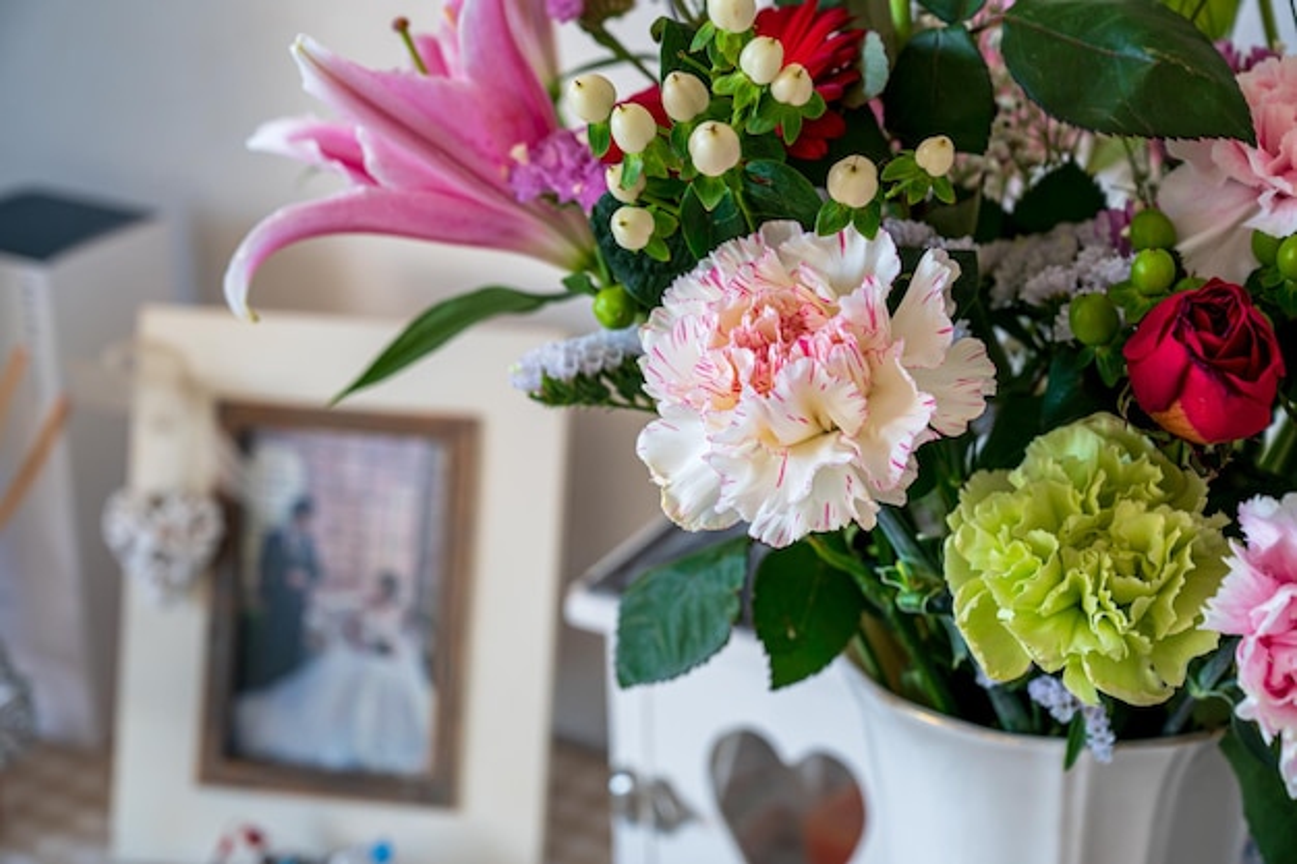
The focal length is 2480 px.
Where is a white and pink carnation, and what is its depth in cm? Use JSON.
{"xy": [804, 380], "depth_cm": 52.1}
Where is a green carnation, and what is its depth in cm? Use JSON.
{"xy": [1086, 564], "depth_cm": 54.9}
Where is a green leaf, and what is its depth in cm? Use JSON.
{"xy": [446, 328], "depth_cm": 66.5}
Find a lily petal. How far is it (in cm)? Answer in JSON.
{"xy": [398, 220], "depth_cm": 62.7}
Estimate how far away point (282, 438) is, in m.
0.930
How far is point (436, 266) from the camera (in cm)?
98.6
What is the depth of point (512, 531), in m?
0.907
